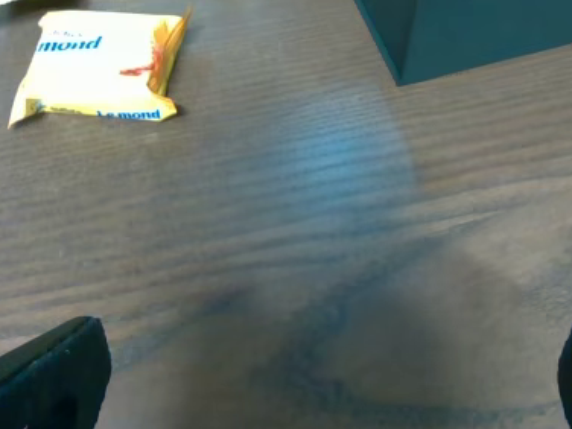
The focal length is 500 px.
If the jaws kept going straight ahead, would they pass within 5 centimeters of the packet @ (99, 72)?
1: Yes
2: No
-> 2
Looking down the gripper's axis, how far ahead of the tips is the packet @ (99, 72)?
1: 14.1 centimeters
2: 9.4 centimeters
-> 1
